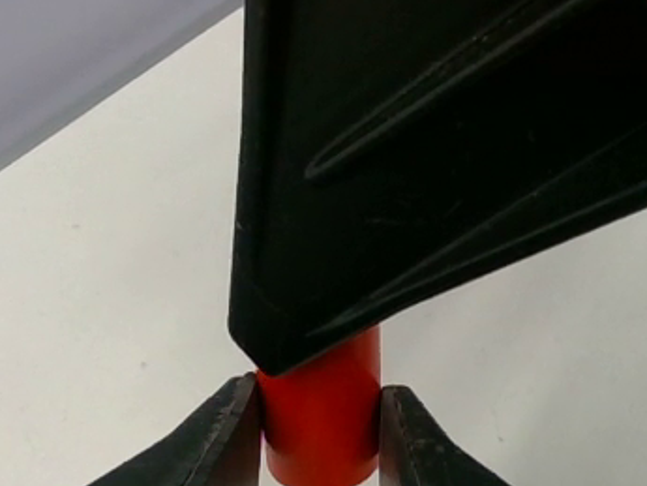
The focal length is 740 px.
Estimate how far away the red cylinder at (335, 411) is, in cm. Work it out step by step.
Physical size ~ 2.2 cm
Edge pixels: (262, 420), (378, 407)
Apparent size = sqrt((378 - 262)**2 + (420 - 407)**2) = 117 px
Depth = focal length * physical size / apparent size = 740 * 2.2 / 117 = 13.9 cm
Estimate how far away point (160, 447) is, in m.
0.10
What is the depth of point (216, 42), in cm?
61.9
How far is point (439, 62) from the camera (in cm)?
9.0
